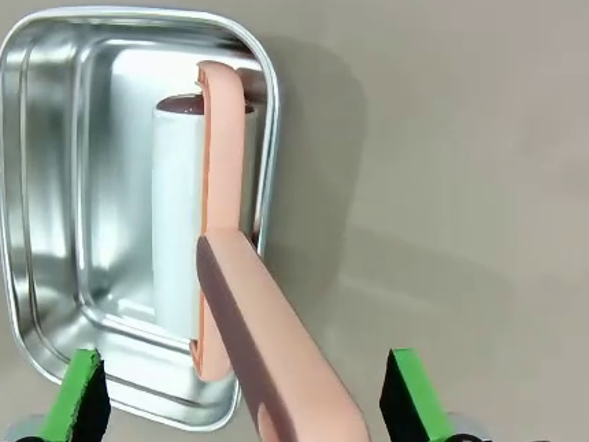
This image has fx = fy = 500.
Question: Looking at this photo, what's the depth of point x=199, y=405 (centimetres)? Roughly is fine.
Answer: Approx. 23 centimetres

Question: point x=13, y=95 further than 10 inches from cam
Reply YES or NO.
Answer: NO

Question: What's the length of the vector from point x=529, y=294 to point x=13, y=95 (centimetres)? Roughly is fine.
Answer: Approx. 26 centimetres

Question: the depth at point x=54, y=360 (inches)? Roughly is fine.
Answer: Approx. 9 inches

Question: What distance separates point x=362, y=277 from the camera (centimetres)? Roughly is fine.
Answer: Approx. 24 centimetres

